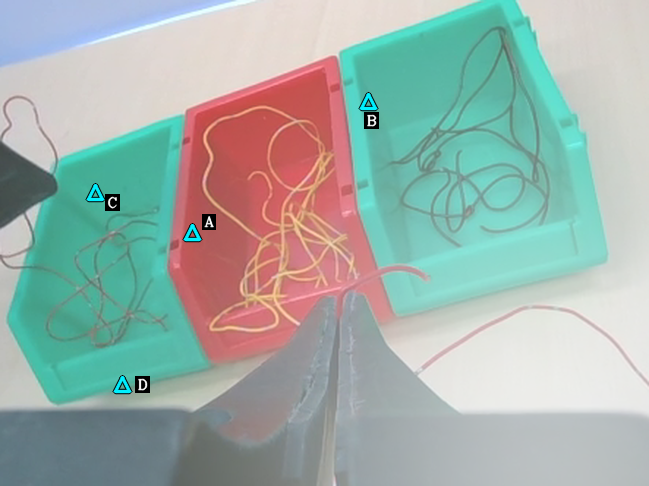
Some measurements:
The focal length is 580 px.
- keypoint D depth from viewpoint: 38.1 cm.
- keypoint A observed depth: 36.7 cm.
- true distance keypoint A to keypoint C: 15.4 cm.
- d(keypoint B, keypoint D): 24.7 cm.
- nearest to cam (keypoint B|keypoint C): Keypoint B.
